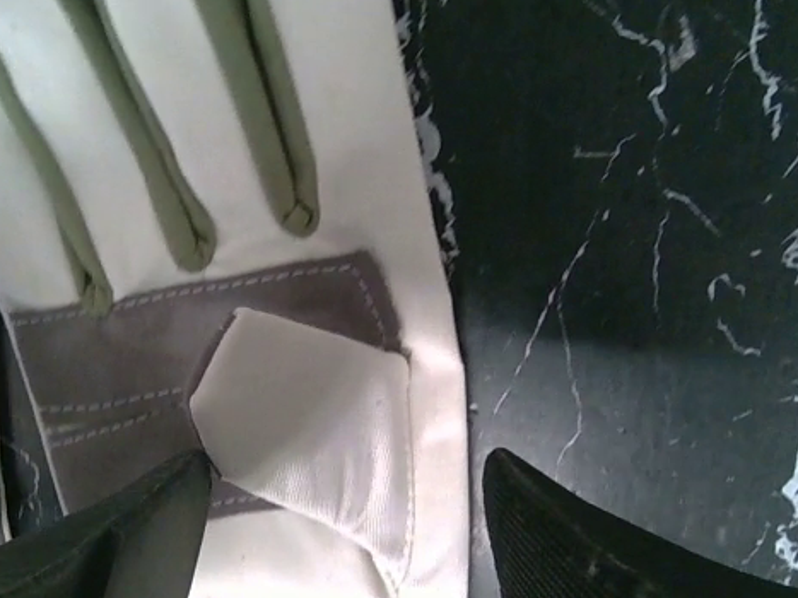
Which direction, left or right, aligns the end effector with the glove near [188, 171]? The glove near [188, 171]? left.
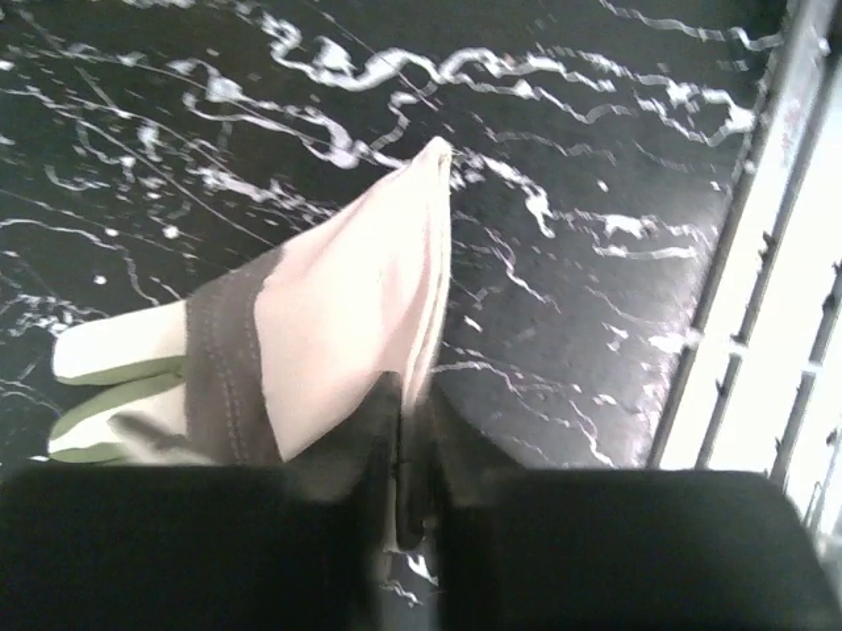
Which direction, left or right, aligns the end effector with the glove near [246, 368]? The glove near [246, 368]? left.
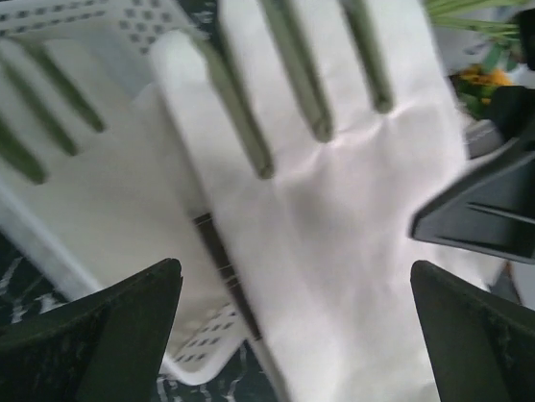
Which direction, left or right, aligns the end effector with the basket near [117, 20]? The basket near [117, 20]? left.
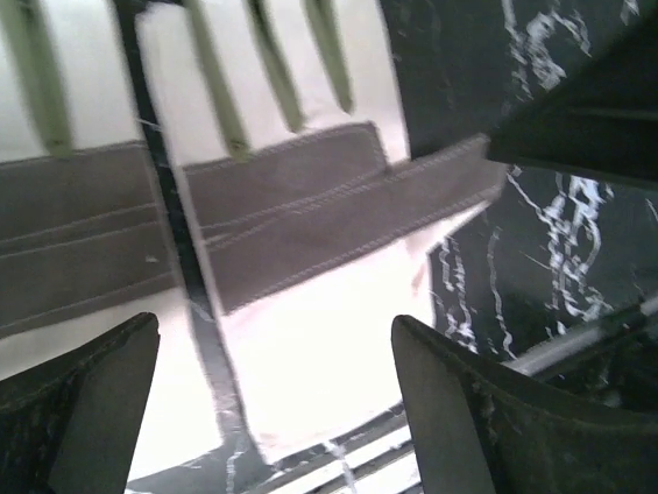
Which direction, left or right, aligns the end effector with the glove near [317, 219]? The glove near [317, 219]? right.
